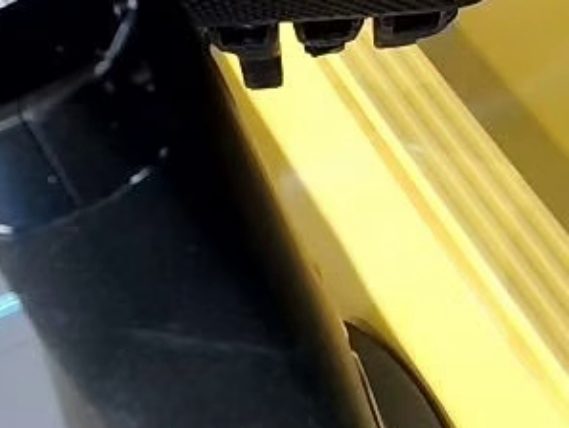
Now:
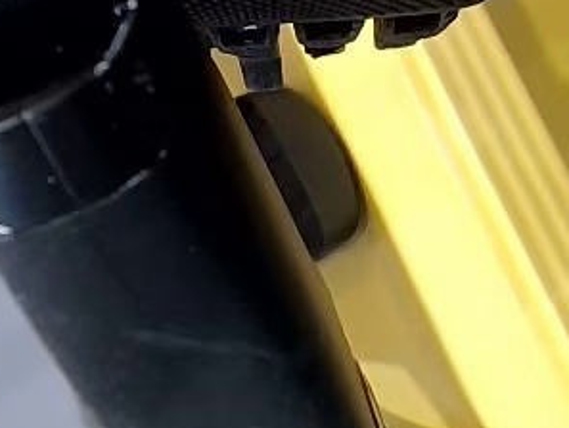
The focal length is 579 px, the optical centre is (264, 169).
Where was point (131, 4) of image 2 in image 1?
on the gripper
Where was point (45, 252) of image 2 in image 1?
on the gripper
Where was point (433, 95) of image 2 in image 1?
[531, 359]
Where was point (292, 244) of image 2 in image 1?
on the gripper
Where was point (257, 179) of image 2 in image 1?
on the gripper
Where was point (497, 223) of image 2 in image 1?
out of view
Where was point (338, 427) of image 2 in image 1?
on the gripper
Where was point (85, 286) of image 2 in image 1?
on the gripper
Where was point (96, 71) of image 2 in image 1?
on the gripper
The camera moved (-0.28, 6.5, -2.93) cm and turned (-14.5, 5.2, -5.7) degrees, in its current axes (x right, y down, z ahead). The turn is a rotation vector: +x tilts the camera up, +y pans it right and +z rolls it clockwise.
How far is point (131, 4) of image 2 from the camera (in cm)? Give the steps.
Same point in image 1: it moves with the camera, so can't triangulate
Depth by eye ≈ 5.8 cm
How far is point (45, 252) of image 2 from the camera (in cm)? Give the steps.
Same point in image 1: it moves with the camera, so can't triangulate
Depth by eye ≈ 6.6 cm
